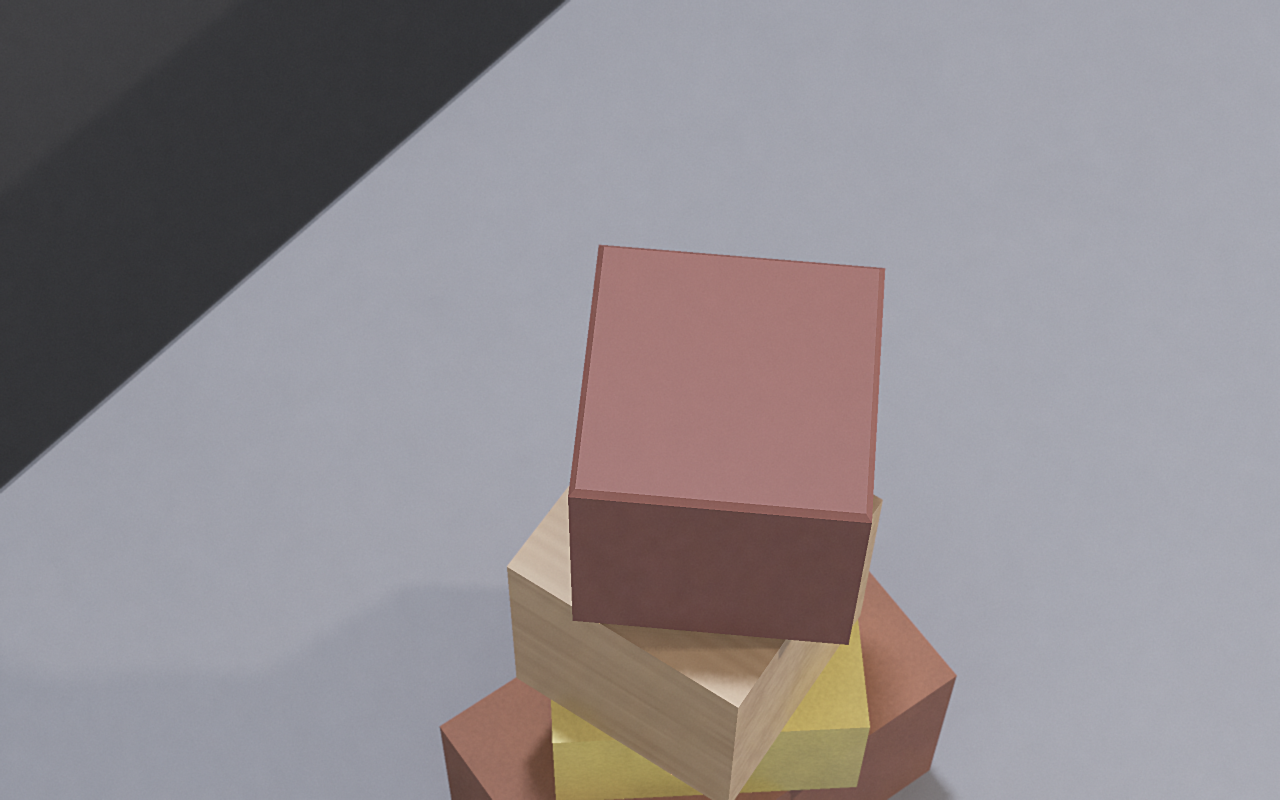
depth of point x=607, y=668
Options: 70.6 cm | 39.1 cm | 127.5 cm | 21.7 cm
39.1 cm
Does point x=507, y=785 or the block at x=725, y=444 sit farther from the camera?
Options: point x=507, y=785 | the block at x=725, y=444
point x=507, y=785
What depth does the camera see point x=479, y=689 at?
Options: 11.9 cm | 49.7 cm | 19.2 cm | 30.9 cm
49.7 cm
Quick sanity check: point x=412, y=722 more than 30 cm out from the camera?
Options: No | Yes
Yes
